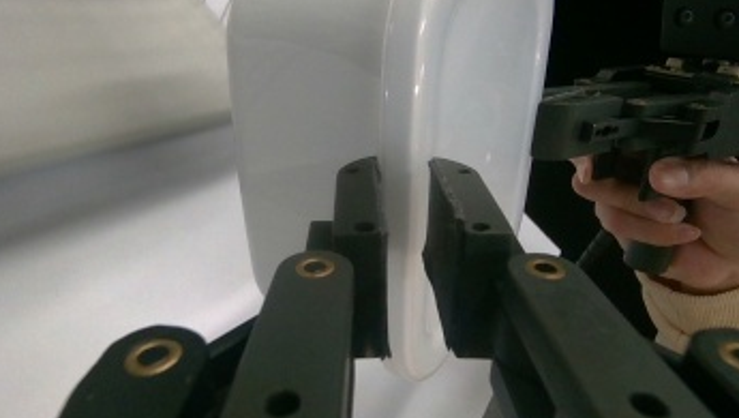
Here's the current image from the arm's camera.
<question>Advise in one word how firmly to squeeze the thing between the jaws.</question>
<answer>Gently</answer>
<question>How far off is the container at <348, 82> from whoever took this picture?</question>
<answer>13 centimetres</answer>
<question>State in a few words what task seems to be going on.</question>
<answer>Gripping a plastic container's rim or lid</answer>
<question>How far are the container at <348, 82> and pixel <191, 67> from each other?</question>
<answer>29 centimetres</answer>
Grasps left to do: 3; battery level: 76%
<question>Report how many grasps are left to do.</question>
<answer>There are 3 grasps left to do.</answer>
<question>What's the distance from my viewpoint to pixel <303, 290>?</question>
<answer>7 centimetres</answer>
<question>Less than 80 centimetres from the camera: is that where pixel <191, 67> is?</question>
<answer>yes</answer>
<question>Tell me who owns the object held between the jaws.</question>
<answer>The photo can't show who owns it.</answer>
